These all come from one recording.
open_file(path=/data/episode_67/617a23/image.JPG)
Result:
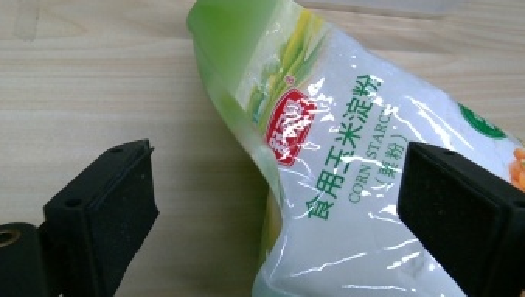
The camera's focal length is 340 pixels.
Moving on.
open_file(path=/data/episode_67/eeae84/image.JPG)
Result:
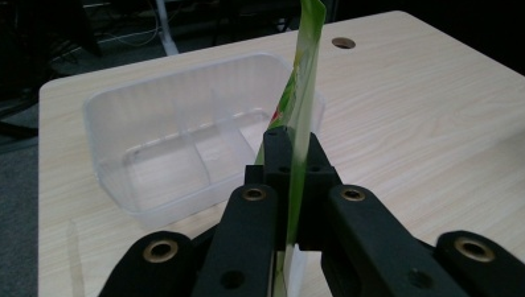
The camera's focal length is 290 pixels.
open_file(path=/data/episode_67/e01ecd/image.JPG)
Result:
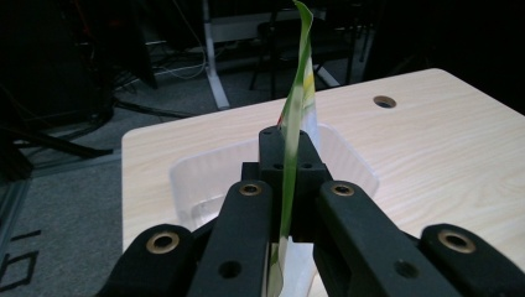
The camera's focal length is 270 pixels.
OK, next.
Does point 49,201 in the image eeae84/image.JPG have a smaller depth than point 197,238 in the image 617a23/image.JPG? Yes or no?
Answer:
No.
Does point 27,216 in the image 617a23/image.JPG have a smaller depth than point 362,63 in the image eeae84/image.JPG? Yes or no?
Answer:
Yes.
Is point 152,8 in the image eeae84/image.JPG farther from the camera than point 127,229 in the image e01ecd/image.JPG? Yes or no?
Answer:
Yes.
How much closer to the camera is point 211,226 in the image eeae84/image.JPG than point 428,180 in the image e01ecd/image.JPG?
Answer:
12.9 centimetres.
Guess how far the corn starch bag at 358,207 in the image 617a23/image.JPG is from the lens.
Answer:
13.8 centimetres.
